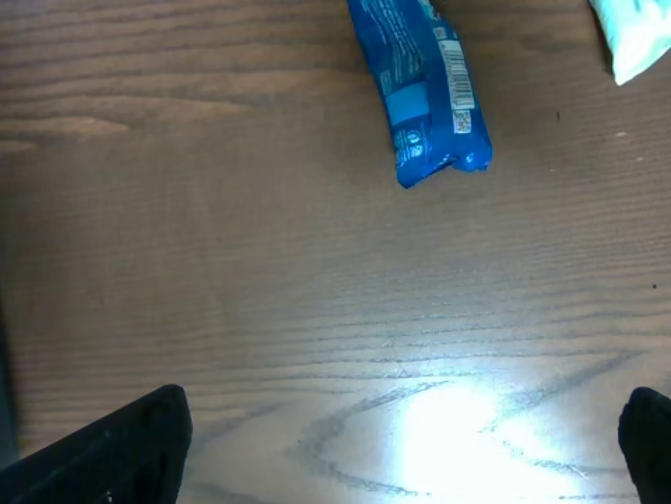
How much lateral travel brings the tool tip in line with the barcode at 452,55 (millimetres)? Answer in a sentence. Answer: It's 26 millimetres to the right.
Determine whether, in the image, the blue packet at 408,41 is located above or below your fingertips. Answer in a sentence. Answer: In the image, the blue packet at 408,41 is above the fingertips.
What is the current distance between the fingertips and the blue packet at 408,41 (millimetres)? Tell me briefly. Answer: roughly 198 millimetres
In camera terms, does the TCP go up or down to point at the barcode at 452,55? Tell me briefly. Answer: Up, in the camera frame.
